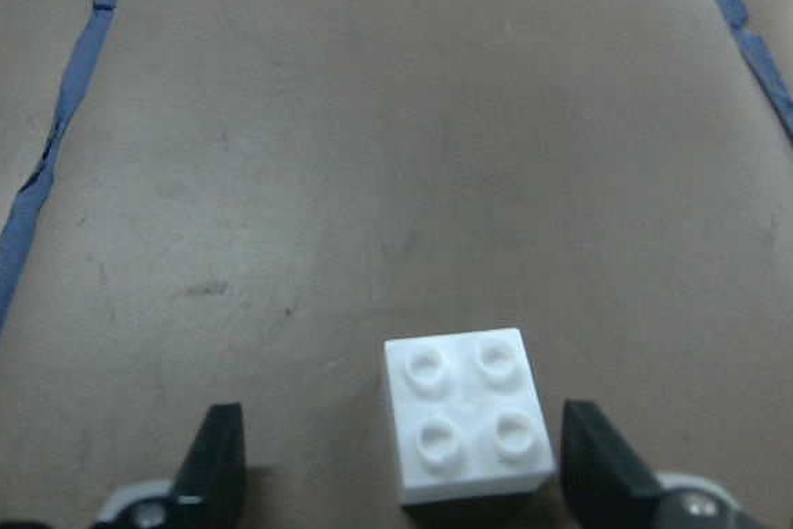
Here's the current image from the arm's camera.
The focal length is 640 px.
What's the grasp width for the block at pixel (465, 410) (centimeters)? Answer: It's about 3.1 centimeters across.
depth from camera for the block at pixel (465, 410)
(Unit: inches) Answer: Estimated at 5.4 inches.
